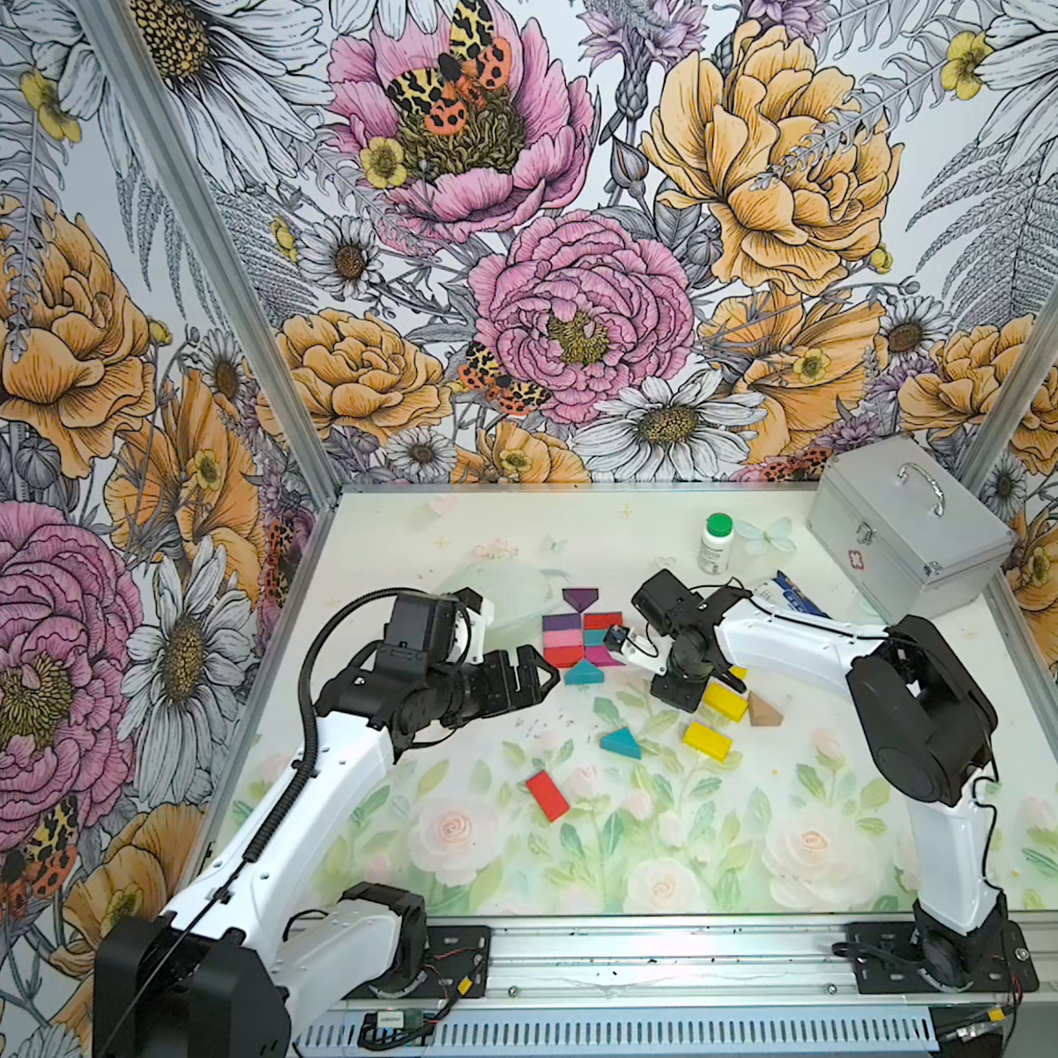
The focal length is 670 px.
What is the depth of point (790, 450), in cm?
122.4
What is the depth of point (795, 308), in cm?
100.9
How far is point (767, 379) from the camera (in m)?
1.101
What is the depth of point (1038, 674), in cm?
104.8
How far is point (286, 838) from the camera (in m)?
0.459
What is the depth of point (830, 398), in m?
1.130
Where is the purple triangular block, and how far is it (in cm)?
(579, 598), 105.9 cm
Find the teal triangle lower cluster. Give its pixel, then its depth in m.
(583, 673), 0.974 m
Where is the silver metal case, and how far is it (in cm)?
(904, 521), 99.3 cm
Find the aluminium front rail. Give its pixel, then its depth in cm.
(558, 964), 76.6 cm
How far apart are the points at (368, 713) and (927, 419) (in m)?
1.027
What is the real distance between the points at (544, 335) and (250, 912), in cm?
84.3
